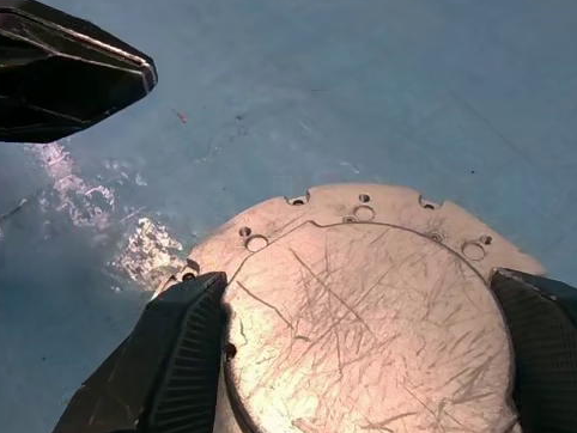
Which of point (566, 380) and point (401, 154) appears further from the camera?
point (401, 154)

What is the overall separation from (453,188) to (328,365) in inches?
4.41

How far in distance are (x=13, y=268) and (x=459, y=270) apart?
0.148 metres

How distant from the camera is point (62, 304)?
6.12 inches

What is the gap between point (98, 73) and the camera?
0.102 meters

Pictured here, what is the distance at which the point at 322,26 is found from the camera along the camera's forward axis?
24.9 cm

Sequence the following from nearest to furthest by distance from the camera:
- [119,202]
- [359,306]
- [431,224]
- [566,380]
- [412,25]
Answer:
[566,380]
[359,306]
[431,224]
[119,202]
[412,25]

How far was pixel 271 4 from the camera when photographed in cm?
26.6

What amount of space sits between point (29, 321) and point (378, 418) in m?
0.123

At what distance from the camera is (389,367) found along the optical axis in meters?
0.085

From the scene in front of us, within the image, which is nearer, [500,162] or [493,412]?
[493,412]

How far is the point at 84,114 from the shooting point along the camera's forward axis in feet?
0.357

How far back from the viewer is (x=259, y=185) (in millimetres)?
182

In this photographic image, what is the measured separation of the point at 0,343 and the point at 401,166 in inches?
5.93

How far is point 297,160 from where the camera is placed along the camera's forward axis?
7.45 inches

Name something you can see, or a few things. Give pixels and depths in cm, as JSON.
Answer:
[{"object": "lid", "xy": [359, 354], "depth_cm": 8.7}]

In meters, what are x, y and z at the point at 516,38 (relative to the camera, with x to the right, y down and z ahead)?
(0.115, -0.090, 0.236)

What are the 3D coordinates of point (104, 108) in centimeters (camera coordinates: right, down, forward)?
(-4.1, -2.4, 10.8)
